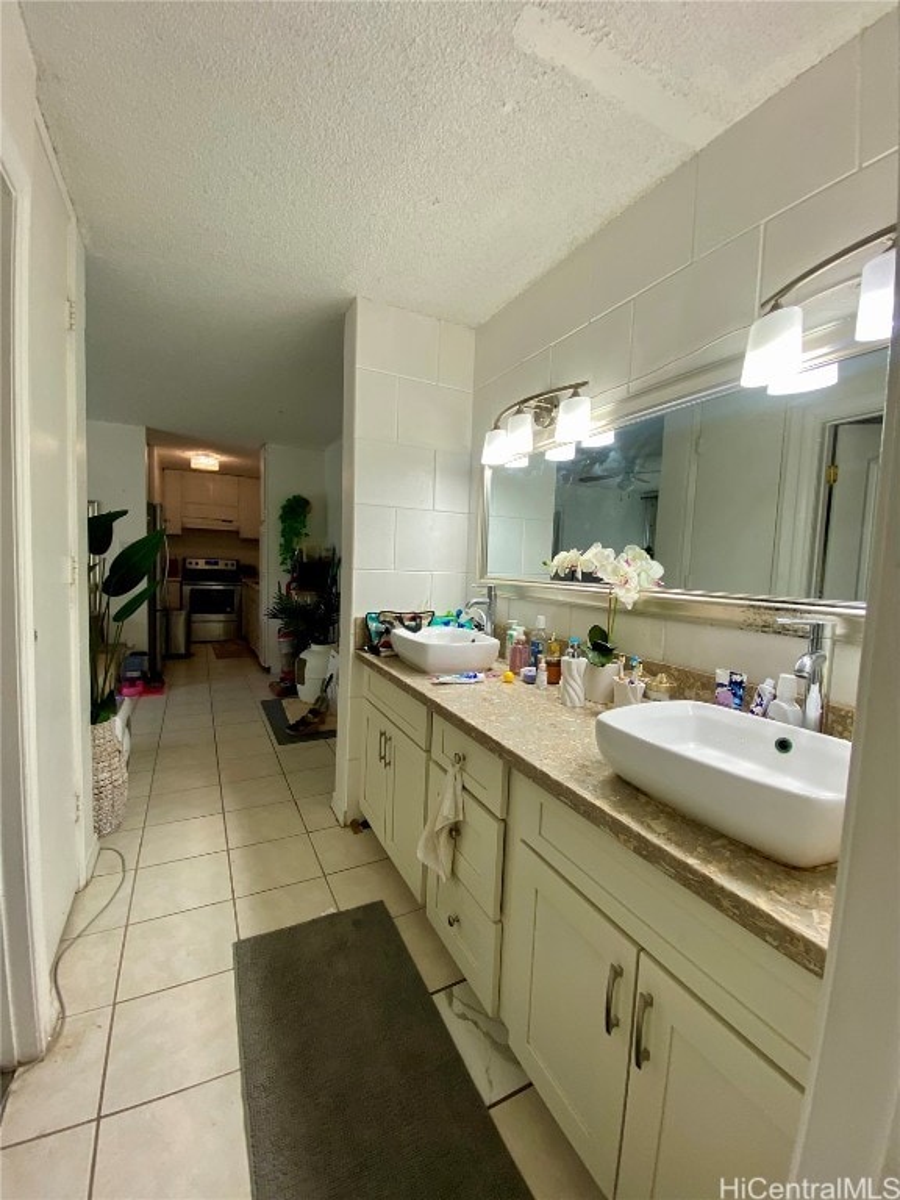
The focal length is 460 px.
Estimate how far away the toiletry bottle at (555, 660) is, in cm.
155.7
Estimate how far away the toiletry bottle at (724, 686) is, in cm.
111.7
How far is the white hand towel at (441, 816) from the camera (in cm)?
125.5
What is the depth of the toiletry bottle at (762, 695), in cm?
102.1
